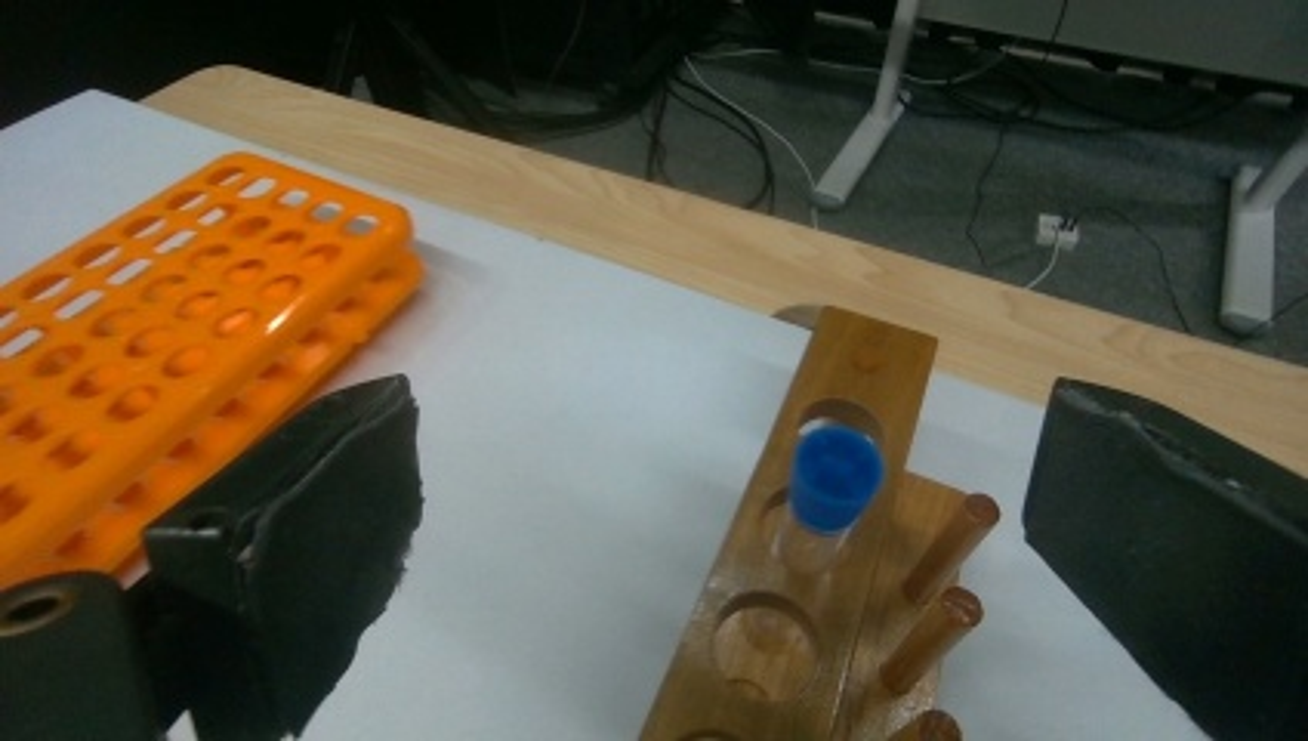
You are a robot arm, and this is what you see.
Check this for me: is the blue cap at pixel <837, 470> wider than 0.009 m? yes
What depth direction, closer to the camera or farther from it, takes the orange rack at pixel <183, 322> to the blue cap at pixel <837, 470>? closer
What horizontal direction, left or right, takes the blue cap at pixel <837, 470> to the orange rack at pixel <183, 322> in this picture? left
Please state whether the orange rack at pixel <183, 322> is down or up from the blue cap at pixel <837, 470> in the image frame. up
